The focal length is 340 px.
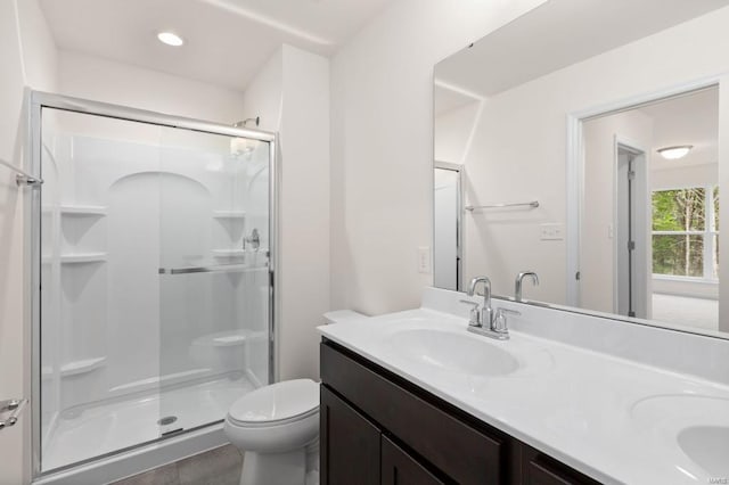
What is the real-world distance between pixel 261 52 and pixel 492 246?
192cm

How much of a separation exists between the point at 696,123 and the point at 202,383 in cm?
264

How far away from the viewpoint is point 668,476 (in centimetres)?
44

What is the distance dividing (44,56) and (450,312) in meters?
2.50

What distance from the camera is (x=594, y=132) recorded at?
1.03 m

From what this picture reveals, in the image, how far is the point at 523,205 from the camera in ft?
3.98

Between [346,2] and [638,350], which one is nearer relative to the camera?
[638,350]

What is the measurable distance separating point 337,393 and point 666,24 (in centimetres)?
140

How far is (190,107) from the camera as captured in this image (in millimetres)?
2656

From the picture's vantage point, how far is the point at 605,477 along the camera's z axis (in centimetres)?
46

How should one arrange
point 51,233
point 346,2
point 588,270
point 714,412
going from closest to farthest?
point 714,412, point 588,270, point 346,2, point 51,233

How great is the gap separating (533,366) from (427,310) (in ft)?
2.15

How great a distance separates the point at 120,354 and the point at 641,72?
122 inches

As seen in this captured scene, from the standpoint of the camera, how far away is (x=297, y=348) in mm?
2148

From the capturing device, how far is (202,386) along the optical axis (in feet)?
7.24

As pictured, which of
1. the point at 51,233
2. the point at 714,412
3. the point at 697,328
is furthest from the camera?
the point at 51,233

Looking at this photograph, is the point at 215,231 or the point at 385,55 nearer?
the point at 385,55

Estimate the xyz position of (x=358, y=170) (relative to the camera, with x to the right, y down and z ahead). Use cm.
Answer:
(-4, -42, 196)

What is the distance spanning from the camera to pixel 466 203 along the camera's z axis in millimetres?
1400

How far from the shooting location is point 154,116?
1.82m

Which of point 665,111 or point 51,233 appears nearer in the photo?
point 665,111

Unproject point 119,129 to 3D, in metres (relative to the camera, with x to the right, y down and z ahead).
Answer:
(-1.75, -0.81, 2.40)

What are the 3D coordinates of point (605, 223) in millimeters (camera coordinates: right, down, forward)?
(738, -58, 1031)
